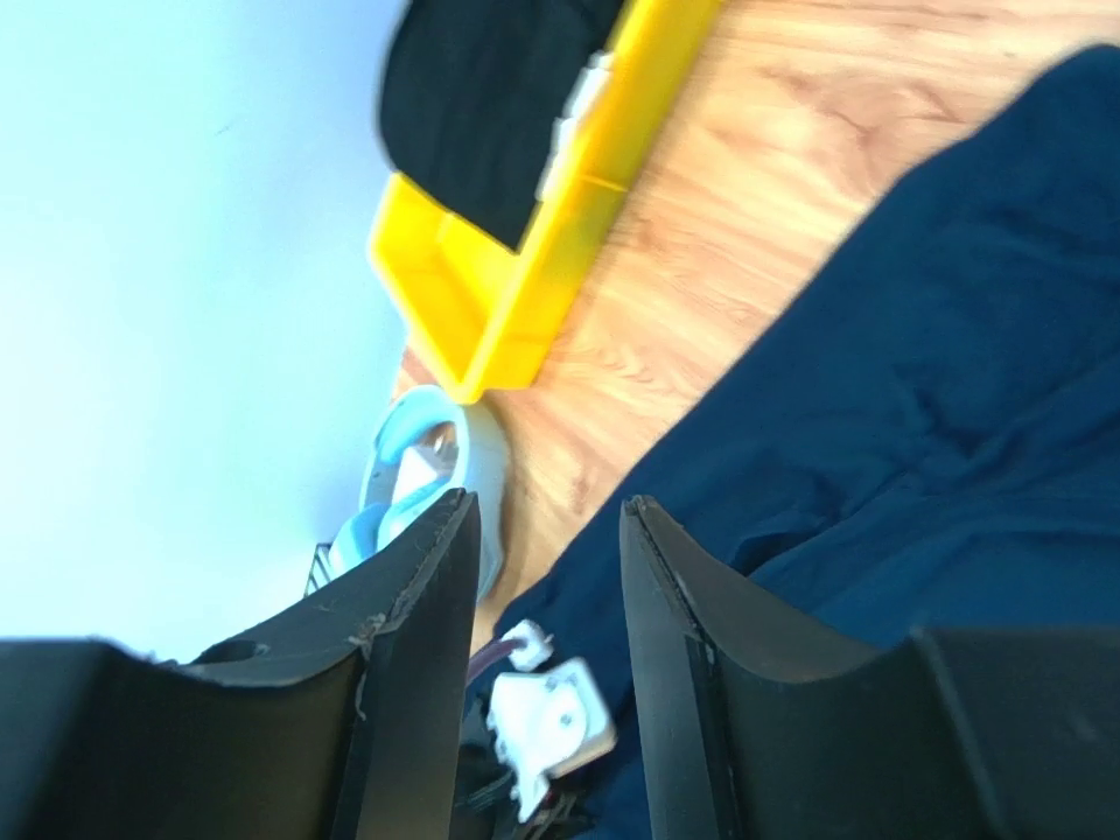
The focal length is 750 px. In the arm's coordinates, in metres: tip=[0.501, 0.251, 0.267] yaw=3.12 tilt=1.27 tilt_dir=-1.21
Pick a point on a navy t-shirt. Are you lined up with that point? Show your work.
Navy t-shirt: at (1037, 350)
Going straight down, the gripper lands at: (1032, 535)
Error right in the image ≈ 0.012 m
Error up in the image ≈ 0.074 m
Image right, in the arm's axes = (cos(yaw), sin(yaw)) = (cos(3.12), sin(3.12)) = (-1.000, 0.022)
Image up, in the arm's axes = (-sin(yaw), cos(yaw)) = (-0.022, -1.000)
Move = error right × image right + error up × image up = 0.012 × (-1.000, 0.022) + 0.074 × (-0.022, -1.000) = (-0.014, -0.074) m
Target = tip + move = (0.501, 0.251) + (-0.014, -0.074) = (0.487, 0.177) m
Length of the move = √((-0.014)² + (-0.074)²) = 0.075 m
Lined up (within 0.02 m)? 0.075 ≥ 0.02, so no
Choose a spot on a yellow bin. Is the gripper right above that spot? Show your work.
Yellow bin: at (512, 315)
Going straight down, the gripper lands at: (1032, 535)
Error right in the image ≈ -0.291 m
Error up in the image ≈ 0.164 m
Image right, in the arm's axes = (cos(yaw), sin(yaw)) = (cos(3.12), sin(3.12)) = (-1.000, 0.022)
Image up, in the arm's axes = (-sin(yaw), cos(yaw)) = (-0.022, -1.000)
Move = error right × image right + error up × image up = -0.291 × (-1.000, 0.022) + 0.164 × (-0.022, -1.000) = (0.287, -0.170) m
Target = tip + move = (0.501, 0.251) + (0.287, -0.170) = (0.788, 0.081) m
Length of the move = √(0.287² + (-0.170)²) = 0.334 m
Lined up (within 0.02 m)? 0.334 ≥ 0.02, so no
